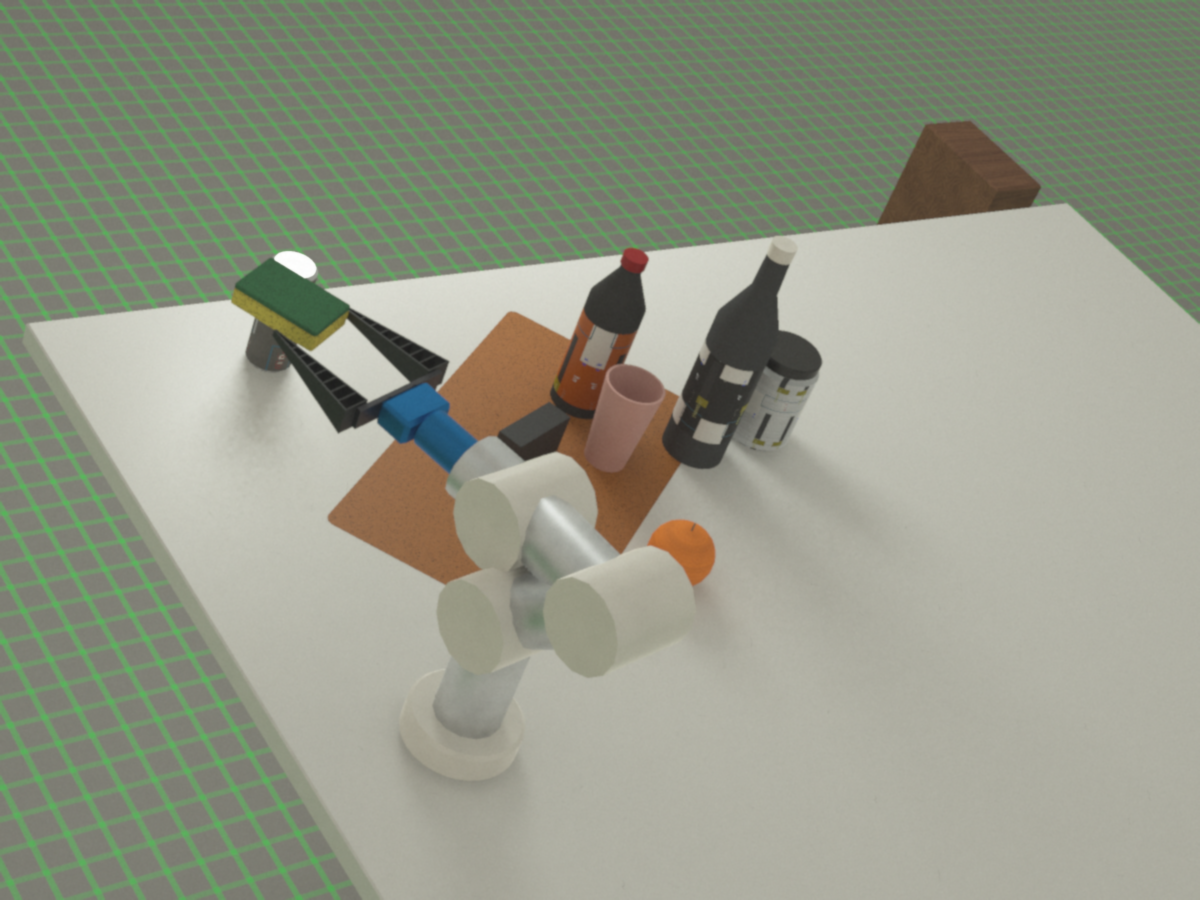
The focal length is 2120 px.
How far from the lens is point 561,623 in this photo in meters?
1.806

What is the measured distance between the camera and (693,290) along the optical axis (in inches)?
109.08

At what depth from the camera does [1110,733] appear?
235.3cm

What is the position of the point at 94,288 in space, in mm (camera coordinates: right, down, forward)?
(-861, -275, 3613)

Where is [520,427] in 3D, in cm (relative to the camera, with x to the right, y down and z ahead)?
(-8.8, -2.5, 234.4)

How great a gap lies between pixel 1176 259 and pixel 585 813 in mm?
3392

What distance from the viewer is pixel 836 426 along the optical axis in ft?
8.655

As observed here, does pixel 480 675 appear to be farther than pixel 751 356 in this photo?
No

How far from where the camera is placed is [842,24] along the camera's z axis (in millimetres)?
5406

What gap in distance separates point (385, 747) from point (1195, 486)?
1299 millimetres

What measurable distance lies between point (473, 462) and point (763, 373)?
64.1 cm

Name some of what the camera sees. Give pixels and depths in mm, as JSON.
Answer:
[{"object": "sponge", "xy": [290, 304], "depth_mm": 2028}, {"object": "cup", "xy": [622, 415], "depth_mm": 2358}]

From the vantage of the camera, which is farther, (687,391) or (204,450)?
(687,391)

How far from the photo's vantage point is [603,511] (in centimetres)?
236.2

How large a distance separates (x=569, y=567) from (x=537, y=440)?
529mm

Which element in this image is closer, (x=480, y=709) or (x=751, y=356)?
(x=480, y=709)

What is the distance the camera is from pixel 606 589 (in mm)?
1770

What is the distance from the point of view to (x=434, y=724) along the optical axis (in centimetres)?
198.4
